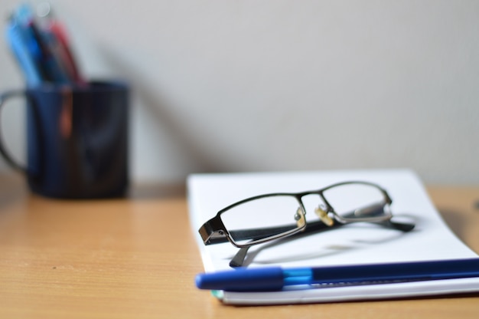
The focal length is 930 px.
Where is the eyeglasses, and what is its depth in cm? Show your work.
Position in the image: (294, 214)
Edge pixels: (199, 231), (392, 200)
Size in the image = sqrt((392 - 199)^2 + (231 - 200)^2) = 195 px
Real size ≈ 13.3 cm
Depth = focal length * real size / size in the image = 930 * 13.3 / 195 = 63.4 cm
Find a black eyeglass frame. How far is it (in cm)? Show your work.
Position in the image: (223, 235)
Edge pixels: (199, 230), (392, 202)
Size in the image = sqrt((392 - 199)^2 + (230 - 202)^2) = 195 px
Real size ≈ 11.8 cm
Depth = focal length * real size / size in the image = 930 * 11.8 / 195 = 56.3 cm
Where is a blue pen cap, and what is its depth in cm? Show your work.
Position in the image: (242, 280)
Edge pixels: (195, 281), (282, 278)
Size in the image = sqrt((282 - 195)^2 + (281 - 278)^2) = 87 px
Real size ≈ 4.8 cm
Depth = focal length * real size / size in the image = 930 * 4.8 / 87 = 51.3 cm
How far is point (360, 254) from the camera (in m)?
0.579
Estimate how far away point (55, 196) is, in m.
0.718
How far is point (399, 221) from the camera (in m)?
0.644
